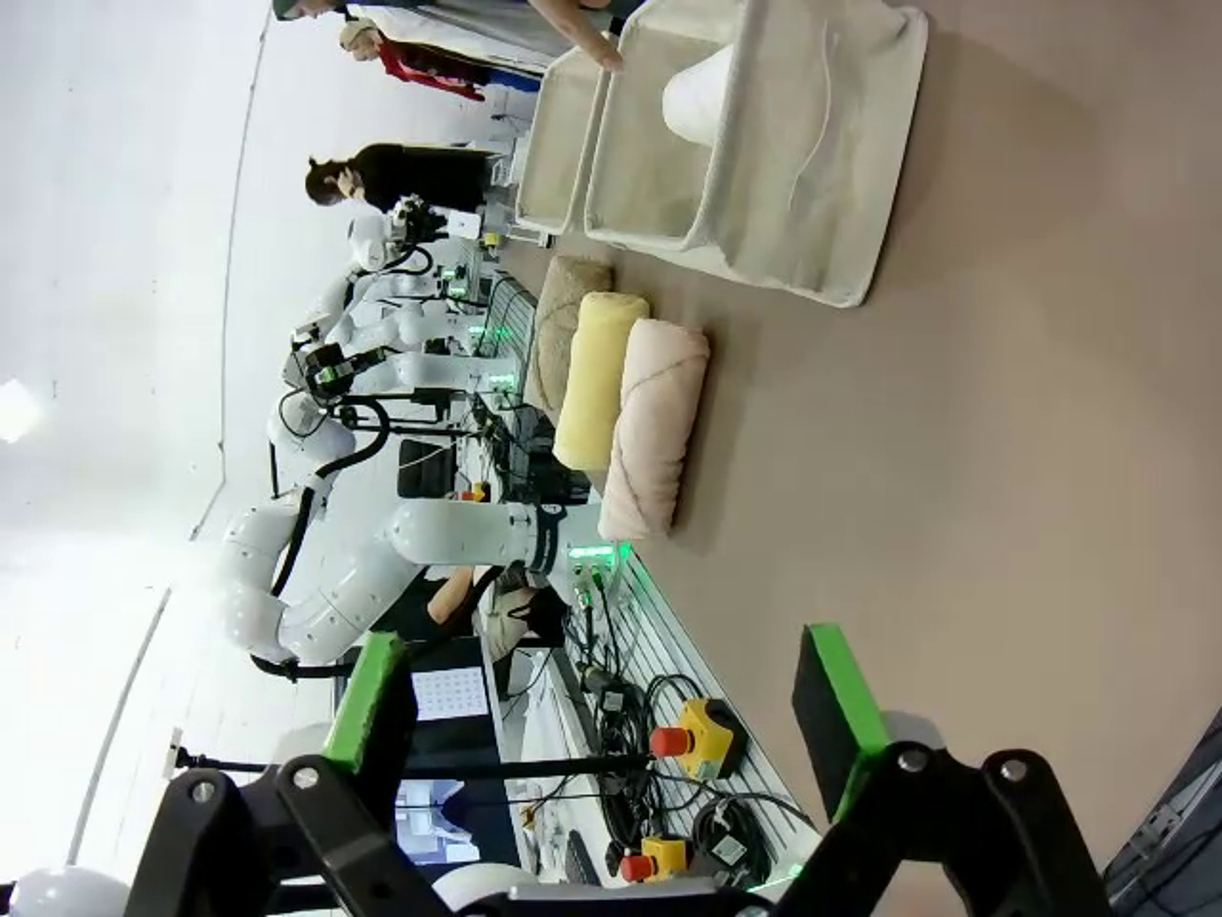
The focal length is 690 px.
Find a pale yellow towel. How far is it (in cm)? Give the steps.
Location: (608, 314)
Edge pixels: (573, 468), (618, 295)
Size in the image = sqrt((618 - 573)^2 + (468 - 295)^2) = 179 px
Real size: about 21.4 cm
Distance = focal length * real size / size in the image = 690 * 21.4 / 179 = 82.5 cm
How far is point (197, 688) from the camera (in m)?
3.13
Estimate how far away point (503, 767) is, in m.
0.88
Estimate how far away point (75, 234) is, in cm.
343.1
